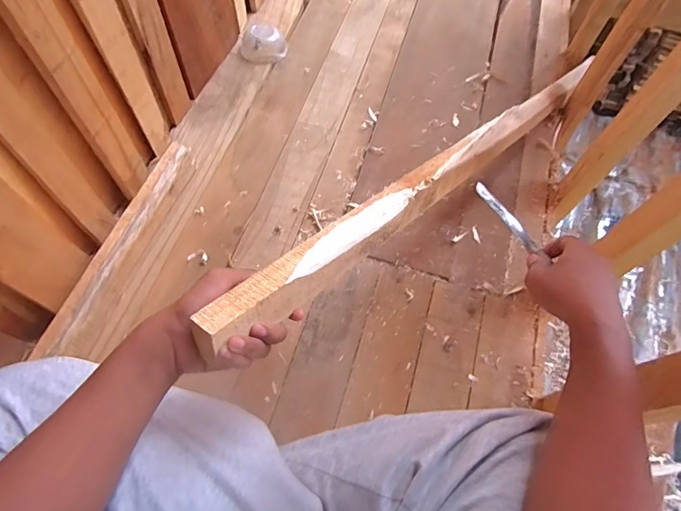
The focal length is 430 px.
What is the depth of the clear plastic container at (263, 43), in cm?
90.3
